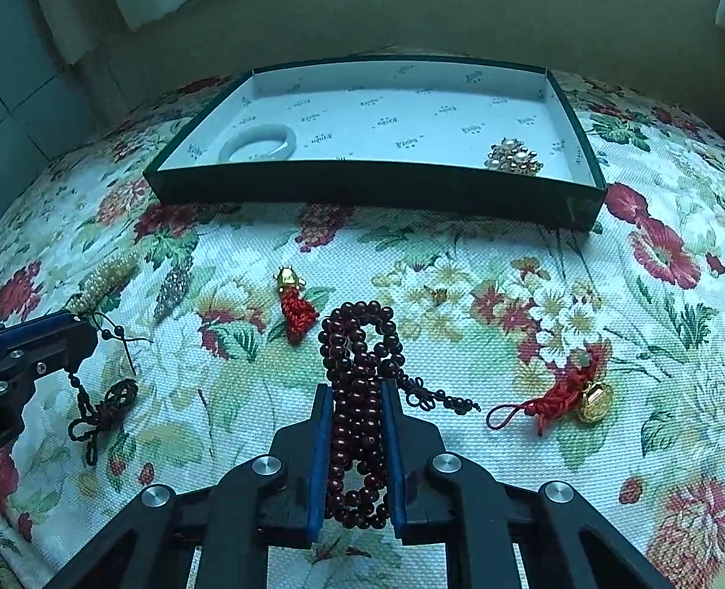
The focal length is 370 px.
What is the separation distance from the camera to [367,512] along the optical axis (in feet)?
0.330

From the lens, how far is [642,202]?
212 mm

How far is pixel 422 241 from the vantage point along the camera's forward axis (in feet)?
0.688

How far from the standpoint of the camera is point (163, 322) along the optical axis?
198 mm

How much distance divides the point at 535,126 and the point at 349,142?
16.5cm

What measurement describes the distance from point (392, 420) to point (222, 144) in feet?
1.043

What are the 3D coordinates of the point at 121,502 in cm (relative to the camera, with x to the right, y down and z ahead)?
(-12.3, 10.5, 13.4)

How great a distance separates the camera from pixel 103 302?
21.7cm

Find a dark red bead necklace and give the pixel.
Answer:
[360,346]

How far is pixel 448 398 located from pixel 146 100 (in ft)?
2.432

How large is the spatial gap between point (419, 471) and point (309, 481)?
0.025m

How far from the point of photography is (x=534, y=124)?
27.7 cm

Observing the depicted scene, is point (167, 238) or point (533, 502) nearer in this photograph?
point (533, 502)

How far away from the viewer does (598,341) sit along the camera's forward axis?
0.158 metres

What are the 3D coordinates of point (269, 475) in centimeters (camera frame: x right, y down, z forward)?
(-2.1, 4.0, 7.3)

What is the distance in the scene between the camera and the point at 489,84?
0.317 meters

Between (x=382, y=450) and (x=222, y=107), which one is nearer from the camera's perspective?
(x=382, y=450)

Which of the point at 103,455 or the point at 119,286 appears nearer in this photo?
the point at 103,455
